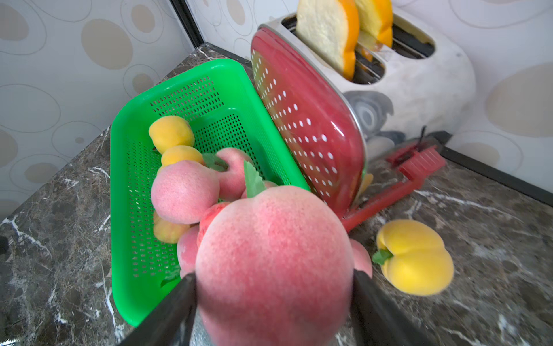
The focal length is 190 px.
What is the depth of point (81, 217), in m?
0.405
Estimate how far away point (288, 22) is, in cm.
24.6
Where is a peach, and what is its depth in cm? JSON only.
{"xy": [275, 257], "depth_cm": 8.0}
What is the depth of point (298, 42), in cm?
20.6
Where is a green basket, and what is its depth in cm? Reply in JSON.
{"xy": [210, 95], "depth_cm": 42.0}
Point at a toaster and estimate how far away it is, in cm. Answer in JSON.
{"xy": [365, 129], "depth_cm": 16.1}
